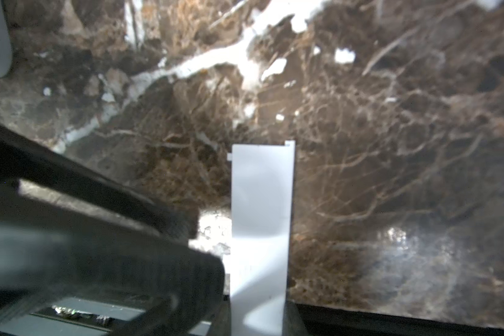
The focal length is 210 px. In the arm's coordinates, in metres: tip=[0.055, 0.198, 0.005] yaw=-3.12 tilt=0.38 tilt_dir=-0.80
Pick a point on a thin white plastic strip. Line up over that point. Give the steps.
Thin white plastic strip: pixel (262, 207)
Where the gripper would land: (257, 306)
Gap right in the picture ≈ 0.002 m
Gap up in the picture ≈ 0.045 m
Picture right, in the arm's axes = (cos(yaw), sin(yaw)) = (cos(-3.12), sin(-3.12)) = (-1.000, -0.022)
Picture up, in the arm's axes = (-sin(yaw), cos(yaw)) = (0.022, -1.000)
Move = gap right × picture right + gap up × picture up = 0.002 × (-1.000, -0.022) + 0.045 × (0.022, -1.000) = (-0.001, -0.045) m
New position = tip + move = (0.055, 0.198) + (-0.001, -0.045) = (0.054, 0.153) m
Distance to move = √((-0.001)² + (-0.045)²) = 0.045 m
Lined up already (within 0.02 m)? 0.045 ≥ 0.02, so no
